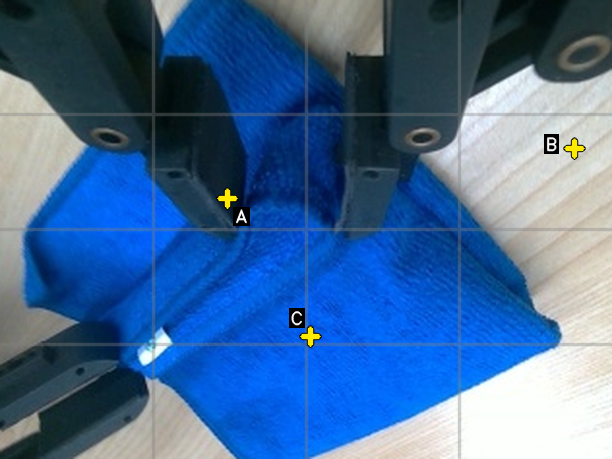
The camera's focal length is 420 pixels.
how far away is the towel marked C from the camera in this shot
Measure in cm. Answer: 15.2
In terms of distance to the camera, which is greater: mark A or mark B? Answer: mark B
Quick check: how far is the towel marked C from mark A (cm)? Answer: 8.0
